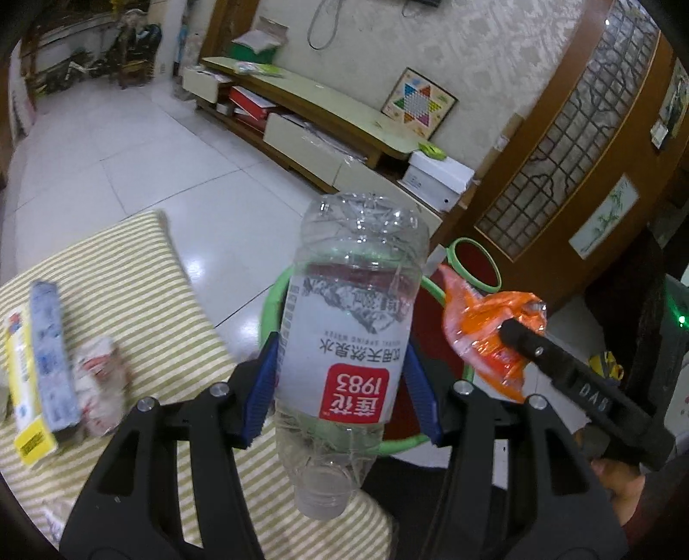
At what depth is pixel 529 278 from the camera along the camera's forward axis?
1.145 meters

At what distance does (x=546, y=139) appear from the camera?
0.773 m

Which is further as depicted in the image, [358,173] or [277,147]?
[277,147]

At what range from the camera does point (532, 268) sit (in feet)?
3.635

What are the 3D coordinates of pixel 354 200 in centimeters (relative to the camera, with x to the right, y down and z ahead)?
(0.5, -2.9, 10.6)

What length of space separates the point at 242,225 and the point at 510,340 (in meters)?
0.941

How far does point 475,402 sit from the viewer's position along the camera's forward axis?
67mm

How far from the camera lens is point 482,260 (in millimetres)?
959

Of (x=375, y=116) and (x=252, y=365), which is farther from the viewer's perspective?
(x=375, y=116)

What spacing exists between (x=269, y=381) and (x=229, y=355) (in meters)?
0.158

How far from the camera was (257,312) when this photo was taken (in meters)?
0.743

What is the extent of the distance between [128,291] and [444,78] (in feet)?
4.485

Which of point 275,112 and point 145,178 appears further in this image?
point 275,112

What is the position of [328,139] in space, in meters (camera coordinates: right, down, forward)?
(-0.061, -0.563, 1.038)

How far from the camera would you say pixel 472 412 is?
0.062 meters

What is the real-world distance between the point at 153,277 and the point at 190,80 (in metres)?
1.658

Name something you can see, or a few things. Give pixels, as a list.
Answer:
- clear plastic water bottle (344, 327)

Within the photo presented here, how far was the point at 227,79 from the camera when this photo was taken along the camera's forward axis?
1080 mm
